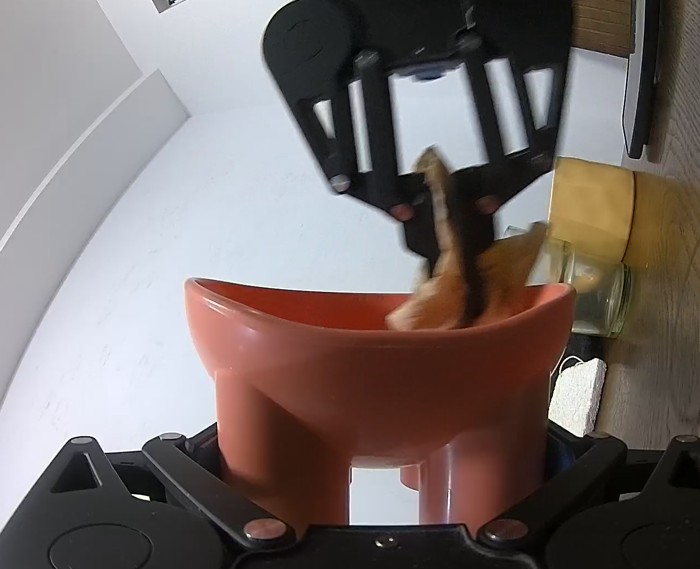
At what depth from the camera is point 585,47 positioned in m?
0.876

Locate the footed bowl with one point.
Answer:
(376, 366)

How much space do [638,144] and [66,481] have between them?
37.9 cm

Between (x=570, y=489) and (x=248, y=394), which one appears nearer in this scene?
(x=570, y=489)

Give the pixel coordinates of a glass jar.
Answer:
[596,301]

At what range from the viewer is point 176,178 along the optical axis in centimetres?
142.5

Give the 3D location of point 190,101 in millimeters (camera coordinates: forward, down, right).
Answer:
(1657, -837, -736)

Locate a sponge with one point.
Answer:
(577,395)

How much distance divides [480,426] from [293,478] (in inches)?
1.77

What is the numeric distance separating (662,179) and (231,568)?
0.907 feet

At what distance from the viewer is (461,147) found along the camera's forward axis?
40.26 inches

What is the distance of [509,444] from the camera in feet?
0.272

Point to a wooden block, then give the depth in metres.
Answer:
(590, 206), 0.281 metres

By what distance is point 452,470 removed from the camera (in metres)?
0.086

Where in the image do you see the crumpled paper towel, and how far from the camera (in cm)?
(453, 290), 12.6 cm

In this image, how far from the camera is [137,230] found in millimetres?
1343

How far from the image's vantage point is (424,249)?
136 mm

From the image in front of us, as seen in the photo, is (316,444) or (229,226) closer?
(316,444)

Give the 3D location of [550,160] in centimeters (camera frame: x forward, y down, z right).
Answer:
(12.0, -4.2, 6.4)

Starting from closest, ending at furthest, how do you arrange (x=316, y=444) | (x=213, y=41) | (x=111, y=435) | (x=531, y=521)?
1. (x=531, y=521)
2. (x=316, y=444)
3. (x=111, y=435)
4. (x=213, y=41)

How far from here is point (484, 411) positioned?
0.269 feet

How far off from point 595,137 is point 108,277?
153.5 centimetres
